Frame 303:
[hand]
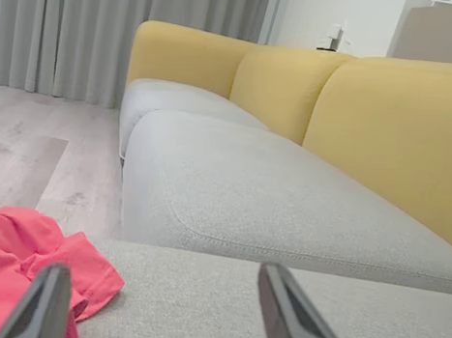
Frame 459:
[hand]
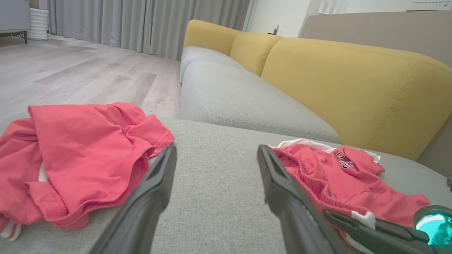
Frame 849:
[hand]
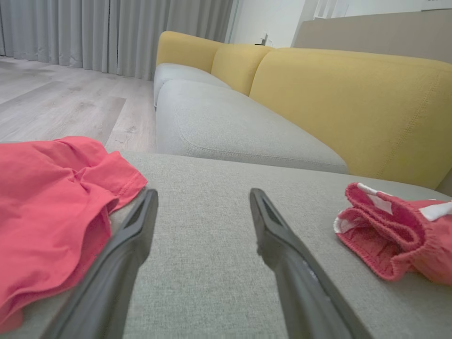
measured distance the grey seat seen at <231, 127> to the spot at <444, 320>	586mm.
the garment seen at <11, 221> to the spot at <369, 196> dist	357mm.
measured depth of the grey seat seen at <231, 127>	699mm.
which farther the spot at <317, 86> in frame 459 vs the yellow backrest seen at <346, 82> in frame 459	The spot at <317, 86> in frame 459.
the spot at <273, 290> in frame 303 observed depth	96mm.
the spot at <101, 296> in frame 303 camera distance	319mm.
